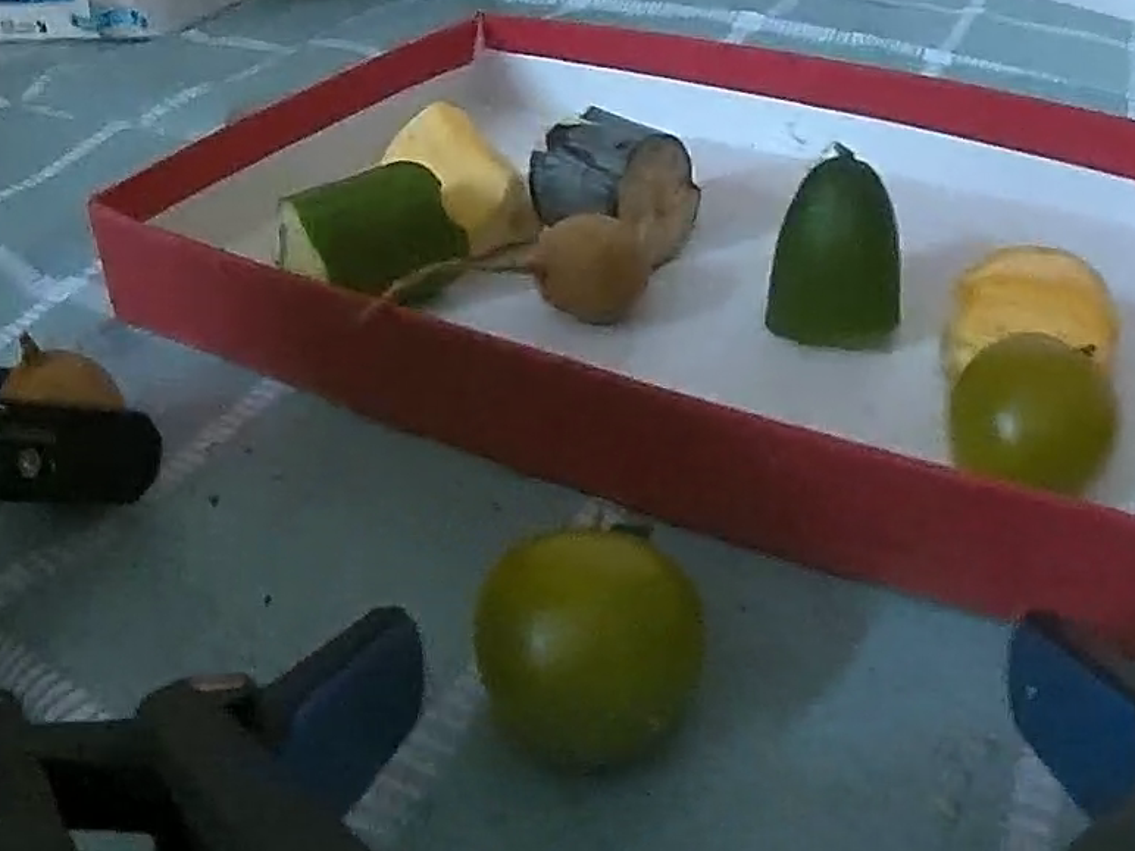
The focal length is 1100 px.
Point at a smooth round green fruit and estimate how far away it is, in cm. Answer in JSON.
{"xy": [584, 622], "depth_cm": 14.9}
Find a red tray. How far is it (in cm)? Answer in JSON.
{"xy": [754, 476], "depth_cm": 19.2}
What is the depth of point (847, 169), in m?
0.256
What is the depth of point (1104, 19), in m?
0.572
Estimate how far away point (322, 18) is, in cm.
50.3
